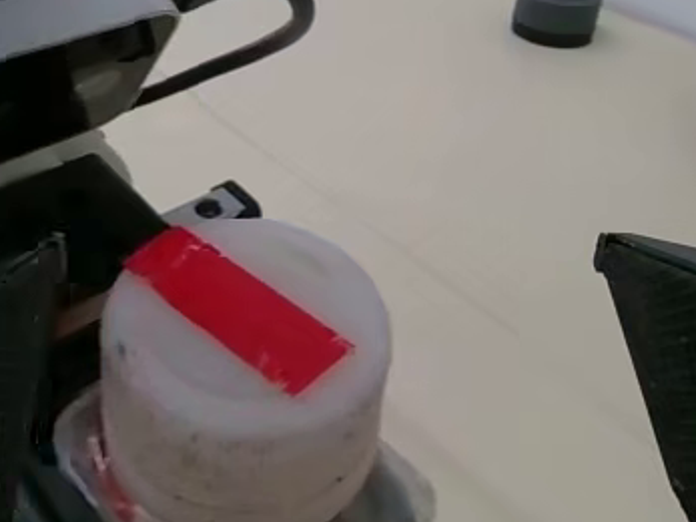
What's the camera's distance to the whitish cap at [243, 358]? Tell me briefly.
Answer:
About 4 inches from the camera.
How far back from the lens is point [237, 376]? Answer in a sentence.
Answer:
That's 4 inches.
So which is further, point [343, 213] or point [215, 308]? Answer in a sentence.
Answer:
Point [343, 213] is the farther one.
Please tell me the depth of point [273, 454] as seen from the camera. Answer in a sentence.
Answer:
That's 4 inches.
